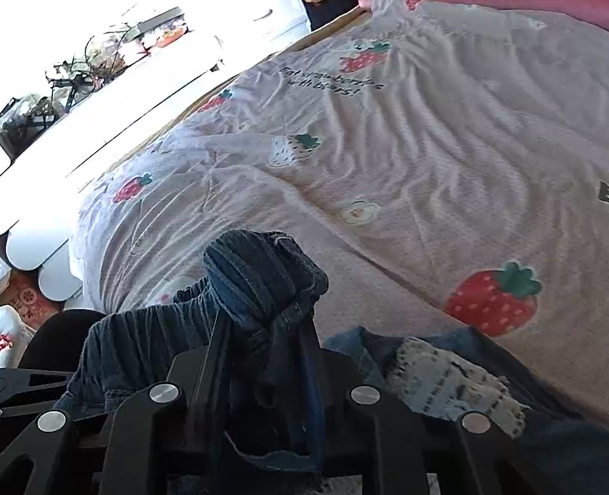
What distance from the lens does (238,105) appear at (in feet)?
1.989

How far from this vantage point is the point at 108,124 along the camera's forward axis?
1.223 meters

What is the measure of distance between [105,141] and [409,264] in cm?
135.5

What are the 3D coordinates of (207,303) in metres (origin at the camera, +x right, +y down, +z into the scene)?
(-0.035, 0.021, 0.131)

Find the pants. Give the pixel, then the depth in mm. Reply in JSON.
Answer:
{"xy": [267, 281], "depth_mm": 126}

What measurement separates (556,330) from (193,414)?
22.1 centimetres

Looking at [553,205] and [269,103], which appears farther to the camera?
[269,103]

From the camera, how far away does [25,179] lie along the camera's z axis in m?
1.032

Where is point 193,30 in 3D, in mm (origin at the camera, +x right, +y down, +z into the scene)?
(-459, -937, 1341)

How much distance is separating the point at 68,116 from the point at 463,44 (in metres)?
1.284

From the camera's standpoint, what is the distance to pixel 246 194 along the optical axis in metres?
0.415

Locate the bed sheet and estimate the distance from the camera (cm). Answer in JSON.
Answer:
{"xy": [448, 136], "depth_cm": 35.3}

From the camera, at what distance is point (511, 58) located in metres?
0.408

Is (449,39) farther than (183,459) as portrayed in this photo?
Yes

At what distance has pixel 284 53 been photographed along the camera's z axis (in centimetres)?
74.9

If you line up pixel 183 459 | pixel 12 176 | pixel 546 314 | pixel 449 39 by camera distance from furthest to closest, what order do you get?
pixel 12 176
pixel 449 39
pixel 546 314
pixel 183 459

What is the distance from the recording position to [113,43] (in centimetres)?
128.4

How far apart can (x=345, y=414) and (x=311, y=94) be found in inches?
21.48

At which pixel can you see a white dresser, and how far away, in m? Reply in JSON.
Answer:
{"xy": [123, 106], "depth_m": 1.242}

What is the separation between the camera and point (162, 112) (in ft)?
4.465
